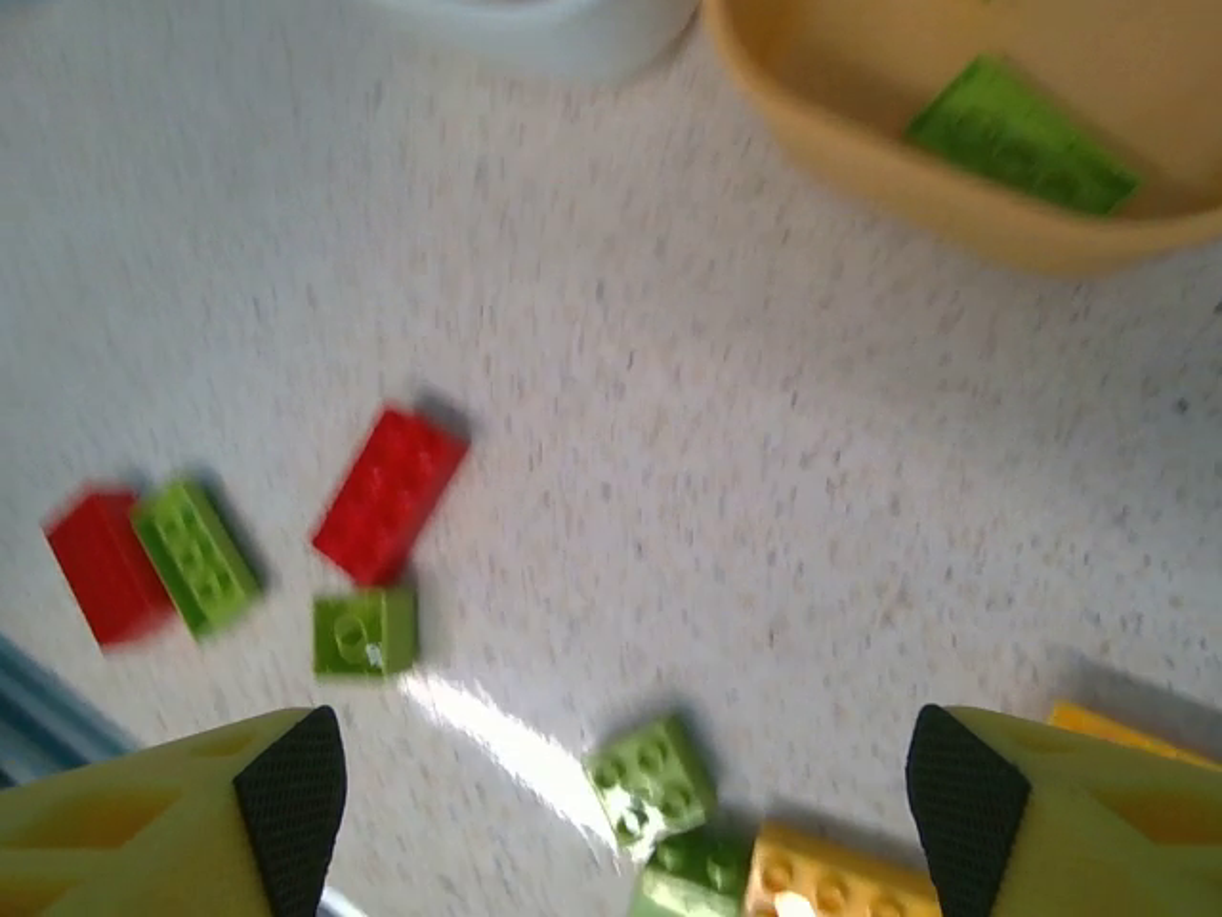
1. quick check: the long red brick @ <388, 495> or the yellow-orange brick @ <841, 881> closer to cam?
The yellow-orange brick
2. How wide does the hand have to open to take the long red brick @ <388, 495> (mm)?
About 33 mm
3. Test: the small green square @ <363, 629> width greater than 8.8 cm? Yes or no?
No
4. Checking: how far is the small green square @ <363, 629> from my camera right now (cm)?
About 27.1 cm
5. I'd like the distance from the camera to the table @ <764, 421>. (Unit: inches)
About 10.1 in
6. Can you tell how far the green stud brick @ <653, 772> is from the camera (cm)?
About 23.6 cm
